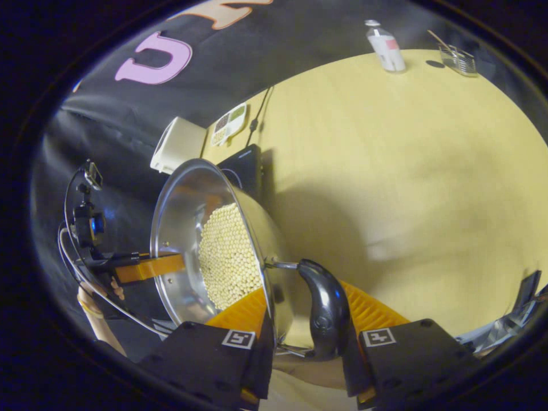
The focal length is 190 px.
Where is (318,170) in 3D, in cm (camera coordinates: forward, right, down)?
(32.1, 7.9, -7.2)

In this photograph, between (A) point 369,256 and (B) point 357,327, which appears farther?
(A) point 369,256

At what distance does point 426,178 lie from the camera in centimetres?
19.7

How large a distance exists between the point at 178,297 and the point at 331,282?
0.939 feet

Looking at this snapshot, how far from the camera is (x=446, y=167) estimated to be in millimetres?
177

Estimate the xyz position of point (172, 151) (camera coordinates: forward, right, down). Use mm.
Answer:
(545, -363, -210)

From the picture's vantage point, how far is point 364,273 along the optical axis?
0.225m

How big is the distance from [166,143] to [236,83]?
0.328 meters

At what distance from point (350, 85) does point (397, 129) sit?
200 mm

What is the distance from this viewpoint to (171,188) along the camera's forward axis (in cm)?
24.6

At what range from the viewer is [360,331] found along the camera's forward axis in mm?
58

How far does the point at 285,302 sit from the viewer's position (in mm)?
113

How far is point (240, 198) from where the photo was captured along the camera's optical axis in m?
0.134

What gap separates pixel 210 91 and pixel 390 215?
2.260 feet

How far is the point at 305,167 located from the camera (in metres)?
0.340

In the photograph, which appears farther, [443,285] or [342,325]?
[443,285]

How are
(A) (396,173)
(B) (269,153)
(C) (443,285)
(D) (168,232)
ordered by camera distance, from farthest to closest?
1. (B) (269,153)
2. (D) (168,232)
3. (A) (396,173)
4. (C) (443,285)

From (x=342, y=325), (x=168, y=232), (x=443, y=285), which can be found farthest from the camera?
(x=168, y=232)

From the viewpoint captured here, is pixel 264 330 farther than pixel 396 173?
No

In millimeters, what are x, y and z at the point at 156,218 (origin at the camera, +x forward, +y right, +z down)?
(264, -202, 22)

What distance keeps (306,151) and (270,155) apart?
0.096 meters

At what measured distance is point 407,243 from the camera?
197 millimetres

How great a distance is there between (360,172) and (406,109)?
0.183 m
